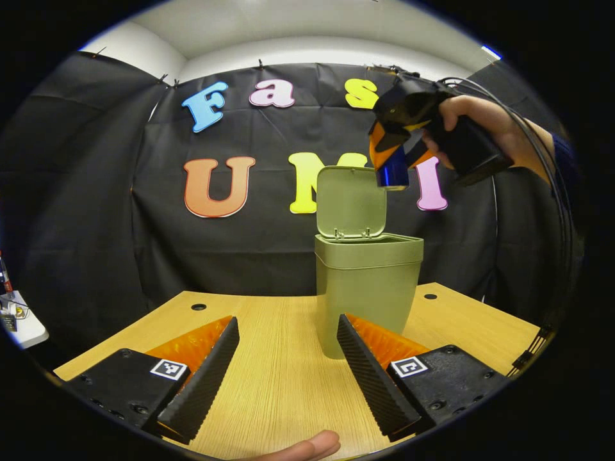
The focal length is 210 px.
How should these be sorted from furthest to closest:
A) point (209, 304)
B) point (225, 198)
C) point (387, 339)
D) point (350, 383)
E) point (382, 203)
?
1. point (225, 198)
2. point (209, 304)
3. point (382, 203)
4. point (350, 383)
5. point (387, 339)

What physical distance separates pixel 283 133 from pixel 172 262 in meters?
0.783

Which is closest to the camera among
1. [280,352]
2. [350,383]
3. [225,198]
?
[350,383]

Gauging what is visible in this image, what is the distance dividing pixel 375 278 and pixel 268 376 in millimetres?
282

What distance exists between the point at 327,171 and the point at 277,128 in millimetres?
516

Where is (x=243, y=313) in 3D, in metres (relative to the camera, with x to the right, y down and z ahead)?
(-0.192, 0.288, 0.555)

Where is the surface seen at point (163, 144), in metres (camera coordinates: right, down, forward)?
(-0.621, -0.443, 0.663)

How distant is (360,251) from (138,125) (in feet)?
3.467

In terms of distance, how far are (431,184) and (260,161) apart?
752mm

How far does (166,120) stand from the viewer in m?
0.658

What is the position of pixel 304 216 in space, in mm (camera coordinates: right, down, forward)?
(-11, -64, 791)

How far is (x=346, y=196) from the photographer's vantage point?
1.570 ft

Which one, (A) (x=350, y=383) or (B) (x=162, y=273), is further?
(B) (x=162, y=273)

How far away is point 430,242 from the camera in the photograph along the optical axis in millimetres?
793

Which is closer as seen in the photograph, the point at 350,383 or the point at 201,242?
the point at 350,383

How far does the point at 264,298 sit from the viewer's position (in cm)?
69.6

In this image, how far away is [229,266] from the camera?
0.742 meters

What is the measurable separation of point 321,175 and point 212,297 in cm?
60.8

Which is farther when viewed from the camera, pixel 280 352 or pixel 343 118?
pixel 343 118

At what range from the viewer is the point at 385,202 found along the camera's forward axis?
19.11 inches

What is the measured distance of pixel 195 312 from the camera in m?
0.522

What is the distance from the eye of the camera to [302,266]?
77.7 cm

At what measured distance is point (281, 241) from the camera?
772 millimetres
